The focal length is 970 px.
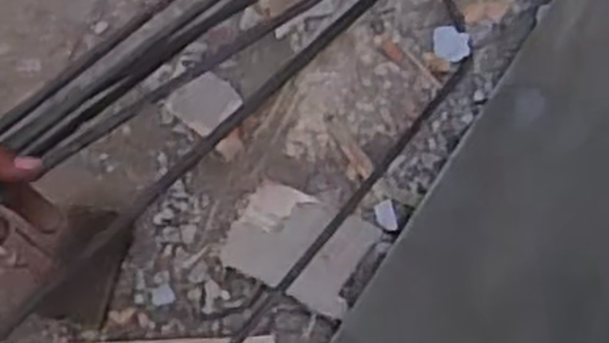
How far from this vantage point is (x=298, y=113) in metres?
0.953

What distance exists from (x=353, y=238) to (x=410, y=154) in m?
0.104

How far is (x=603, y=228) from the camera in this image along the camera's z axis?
1.067 metres

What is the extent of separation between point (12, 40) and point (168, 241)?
0.254 m

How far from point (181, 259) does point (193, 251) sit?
0.52 inches

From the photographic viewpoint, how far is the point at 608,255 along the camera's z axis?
3.507 ft

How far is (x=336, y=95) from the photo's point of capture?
96.0cm

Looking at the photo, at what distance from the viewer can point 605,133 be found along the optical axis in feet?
3.395

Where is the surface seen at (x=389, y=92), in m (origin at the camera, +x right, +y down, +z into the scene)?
(0.084, -0.078, 0.965)

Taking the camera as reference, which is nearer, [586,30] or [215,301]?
[215,301]

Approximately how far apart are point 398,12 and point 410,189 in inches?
7.23

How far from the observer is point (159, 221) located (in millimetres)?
910

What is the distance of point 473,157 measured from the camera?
0.966 metres

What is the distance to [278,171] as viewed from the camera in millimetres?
938

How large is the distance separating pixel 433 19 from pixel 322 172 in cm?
19.6

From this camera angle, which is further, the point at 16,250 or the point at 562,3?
the point at 562,3

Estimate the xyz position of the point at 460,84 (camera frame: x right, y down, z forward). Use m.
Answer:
(0.153, -0.086, 0.963)

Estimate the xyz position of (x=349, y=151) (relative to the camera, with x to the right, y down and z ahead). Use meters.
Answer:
(0.044, -0.019, 0.948)

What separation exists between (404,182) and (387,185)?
18 mm

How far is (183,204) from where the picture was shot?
3.016 feet
